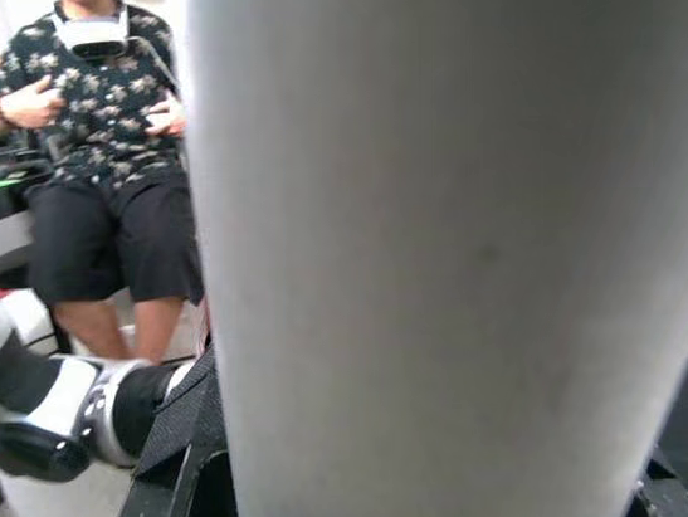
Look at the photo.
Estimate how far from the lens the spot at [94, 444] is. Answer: The depth is 31.7 centimeters.
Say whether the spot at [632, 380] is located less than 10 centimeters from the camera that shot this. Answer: yes
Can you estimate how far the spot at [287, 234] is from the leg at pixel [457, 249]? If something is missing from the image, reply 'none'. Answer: It's about 1.7 centimeters.
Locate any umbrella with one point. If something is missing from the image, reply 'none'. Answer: none
